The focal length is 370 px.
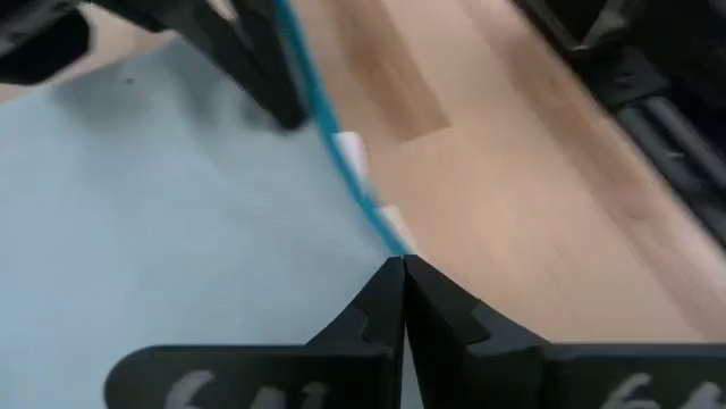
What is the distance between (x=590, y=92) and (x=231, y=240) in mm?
151

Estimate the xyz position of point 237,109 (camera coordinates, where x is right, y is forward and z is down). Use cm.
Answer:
(-5.7, 16.1, -4.3)

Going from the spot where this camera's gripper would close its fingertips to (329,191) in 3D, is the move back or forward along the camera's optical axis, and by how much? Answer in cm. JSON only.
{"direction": "forward", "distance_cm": 2.9}

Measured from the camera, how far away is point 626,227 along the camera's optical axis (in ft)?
0.400

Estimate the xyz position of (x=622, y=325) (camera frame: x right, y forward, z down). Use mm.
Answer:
(77, 109, 35)

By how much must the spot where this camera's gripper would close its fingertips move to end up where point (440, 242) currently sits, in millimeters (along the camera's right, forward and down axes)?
(15, 17, -7)

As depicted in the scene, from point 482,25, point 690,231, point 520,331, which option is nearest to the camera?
point 520,331

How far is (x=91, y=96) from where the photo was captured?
175 millimetres

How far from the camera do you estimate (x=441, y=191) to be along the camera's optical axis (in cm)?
13.5

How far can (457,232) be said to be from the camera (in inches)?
5.00

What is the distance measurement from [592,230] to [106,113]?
209 mm

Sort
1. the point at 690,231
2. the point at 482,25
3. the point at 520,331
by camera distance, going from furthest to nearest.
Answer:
the point at 482,25 > the point at 690,231 > the point at 520,331

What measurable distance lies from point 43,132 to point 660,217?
25.5cm

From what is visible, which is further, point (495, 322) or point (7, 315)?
point (7, 315)

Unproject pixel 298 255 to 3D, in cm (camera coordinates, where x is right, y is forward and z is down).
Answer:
(-2.4, 12.9, 1.6)

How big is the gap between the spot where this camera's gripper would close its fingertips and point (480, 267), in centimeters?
3.0

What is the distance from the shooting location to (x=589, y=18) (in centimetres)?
13.0

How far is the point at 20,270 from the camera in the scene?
0.452ft

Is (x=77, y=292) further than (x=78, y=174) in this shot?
No

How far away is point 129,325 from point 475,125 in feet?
0.478

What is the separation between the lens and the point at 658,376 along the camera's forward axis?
0.115ft

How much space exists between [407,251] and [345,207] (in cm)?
2.8

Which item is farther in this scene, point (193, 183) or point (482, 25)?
point (482, 25)

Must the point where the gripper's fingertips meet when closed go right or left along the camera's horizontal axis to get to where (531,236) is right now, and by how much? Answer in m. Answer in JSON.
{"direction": "right", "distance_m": 0.046}

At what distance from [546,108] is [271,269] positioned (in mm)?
123

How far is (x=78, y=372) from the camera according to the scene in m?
0.119

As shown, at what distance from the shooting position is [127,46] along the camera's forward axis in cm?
18.9
